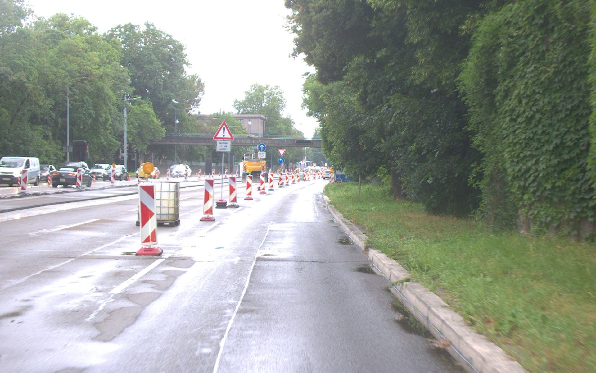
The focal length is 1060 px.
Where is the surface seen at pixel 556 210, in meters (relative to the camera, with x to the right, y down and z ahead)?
(4.52, 0.48, 18.43)

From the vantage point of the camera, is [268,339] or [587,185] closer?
[268,339]

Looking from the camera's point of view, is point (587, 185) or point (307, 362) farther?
point (587, 185)

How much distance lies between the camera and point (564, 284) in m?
11.5

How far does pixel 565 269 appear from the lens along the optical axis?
12.0 meters

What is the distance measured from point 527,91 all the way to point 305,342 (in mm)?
10681

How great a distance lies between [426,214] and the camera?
2718 cm

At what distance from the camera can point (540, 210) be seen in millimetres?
18928

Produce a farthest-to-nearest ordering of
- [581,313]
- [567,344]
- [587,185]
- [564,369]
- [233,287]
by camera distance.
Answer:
[587,185]
[233,287]
[581,313]
[567,344]
[564,369]

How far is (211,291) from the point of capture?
13101mm

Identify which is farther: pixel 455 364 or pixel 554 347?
pixel 455 364

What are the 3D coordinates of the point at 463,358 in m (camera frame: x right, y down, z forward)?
(1.39, 1.44, 8.80)

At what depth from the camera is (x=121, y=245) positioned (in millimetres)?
20039

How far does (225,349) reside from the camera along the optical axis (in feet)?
29.2

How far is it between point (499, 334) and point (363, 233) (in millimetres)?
14319

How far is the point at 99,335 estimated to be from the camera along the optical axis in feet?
31.1

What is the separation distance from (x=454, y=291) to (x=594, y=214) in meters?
6.73

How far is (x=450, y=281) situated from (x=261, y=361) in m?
4.60

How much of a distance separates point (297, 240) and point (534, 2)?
6722 millimetres

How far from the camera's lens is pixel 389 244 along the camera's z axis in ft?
62.1

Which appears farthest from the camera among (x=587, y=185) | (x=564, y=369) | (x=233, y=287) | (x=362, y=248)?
(x=362, y=248)

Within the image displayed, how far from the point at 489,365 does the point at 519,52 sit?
11989 mm

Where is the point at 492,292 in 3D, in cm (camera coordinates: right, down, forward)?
(183, 101, 991)
